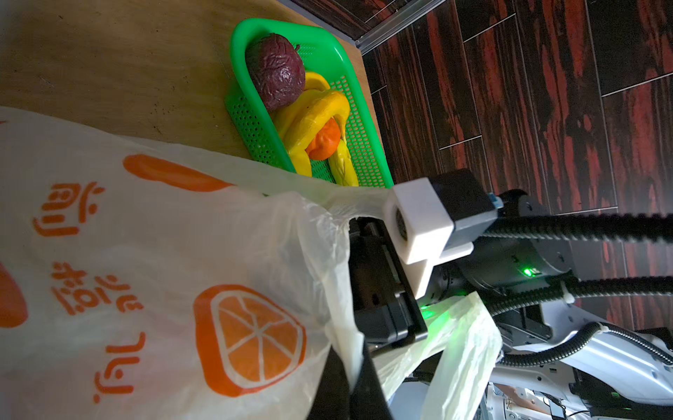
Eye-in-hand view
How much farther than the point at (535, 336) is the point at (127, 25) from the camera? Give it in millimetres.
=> 40
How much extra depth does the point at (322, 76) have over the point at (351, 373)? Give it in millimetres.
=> 342
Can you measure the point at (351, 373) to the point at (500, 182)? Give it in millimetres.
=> 692
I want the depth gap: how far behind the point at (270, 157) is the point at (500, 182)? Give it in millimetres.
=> 307
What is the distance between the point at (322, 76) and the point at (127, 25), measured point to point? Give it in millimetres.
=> 252
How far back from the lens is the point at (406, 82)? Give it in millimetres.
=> 692
